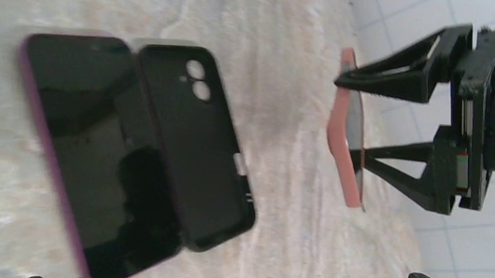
Question: Is the x-value of the dark phone @ x=99, y=159 larger than that of the pink-cased phone @ x=350, y=131 in the image? Answer in JSON.
Answer: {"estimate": "no"}

Question: To slide the dark phone @ x=99, y=159 horizontally in the image until it touches the pink-cased phone @ x=350, y=131, which way does the dark phone @ x=99, y=159 move, right or left? Answer in JSON.
Answer: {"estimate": "right"}

